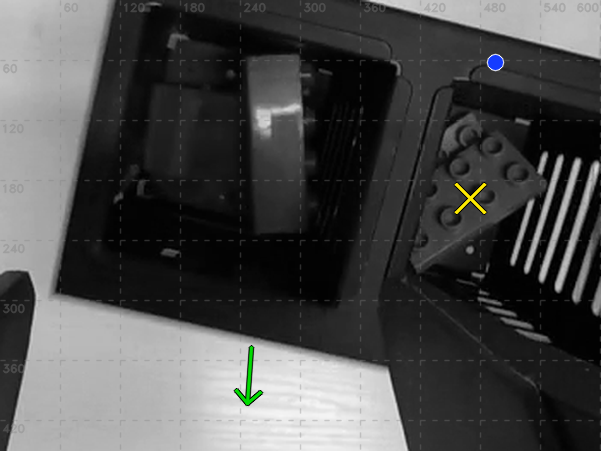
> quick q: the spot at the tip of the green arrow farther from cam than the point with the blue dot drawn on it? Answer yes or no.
Yes.
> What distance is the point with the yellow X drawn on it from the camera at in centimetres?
28.8
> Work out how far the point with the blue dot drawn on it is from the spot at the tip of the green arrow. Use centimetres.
22.2
